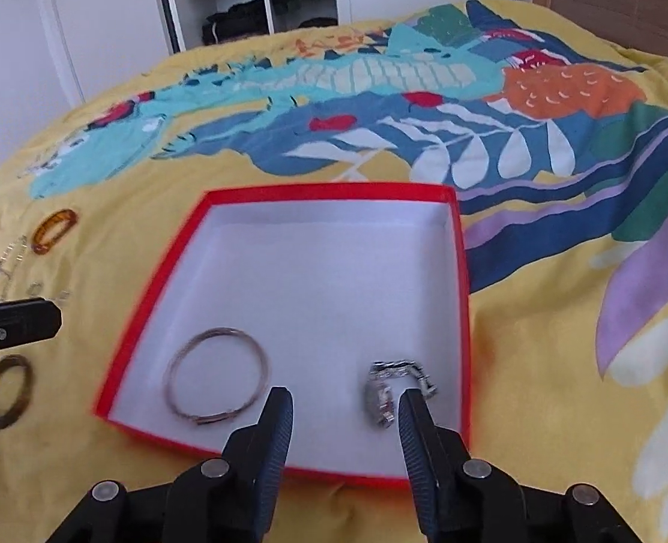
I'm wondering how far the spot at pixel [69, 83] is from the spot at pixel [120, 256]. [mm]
2475 millimetres.
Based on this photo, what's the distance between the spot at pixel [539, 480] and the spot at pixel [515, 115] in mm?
432 millimetres.
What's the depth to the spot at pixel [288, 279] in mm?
268 millimetres.
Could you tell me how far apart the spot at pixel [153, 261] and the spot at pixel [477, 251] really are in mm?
268 millimetres.
